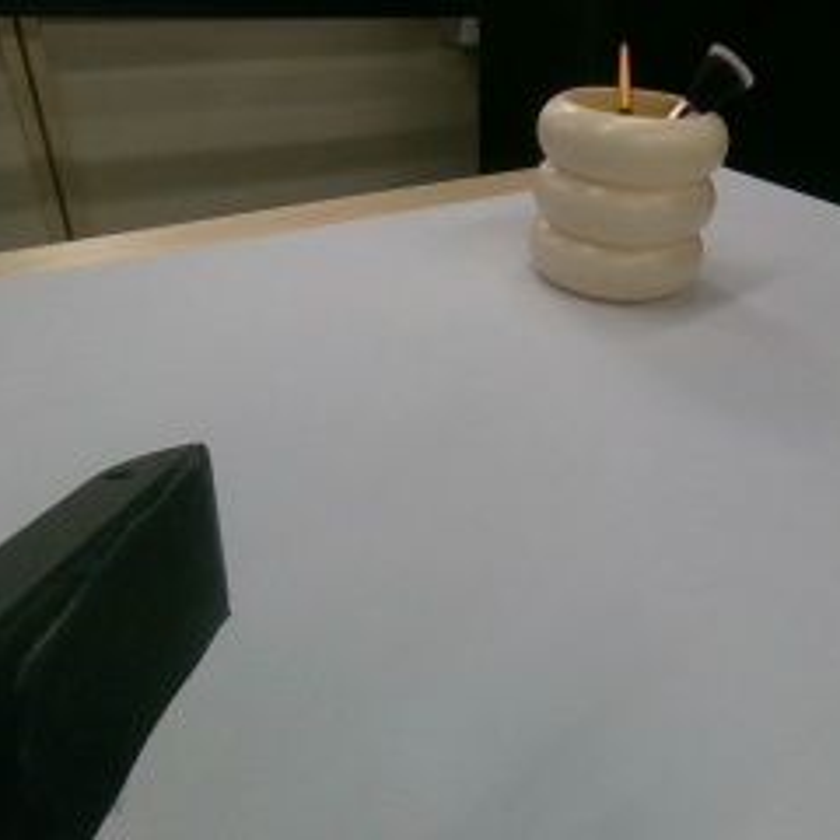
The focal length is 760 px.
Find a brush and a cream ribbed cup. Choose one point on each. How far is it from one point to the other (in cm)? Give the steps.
Brush: at (726, 78), depth: about 38.3 cm
Cream ribbed cup: at (624, 187), depth: about 38.8 cm
Difference across the image: about 7.4 cm
Depth difference = 38.8 - 38.3 = 0.5 cm
Distance = sqrt(difference across the image^2 + depth difference^2) = sqrt(7.4^2 + 0.5^2) = 7.4 cm
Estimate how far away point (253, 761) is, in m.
0.184
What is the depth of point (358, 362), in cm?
34.9
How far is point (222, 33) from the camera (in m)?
1.422
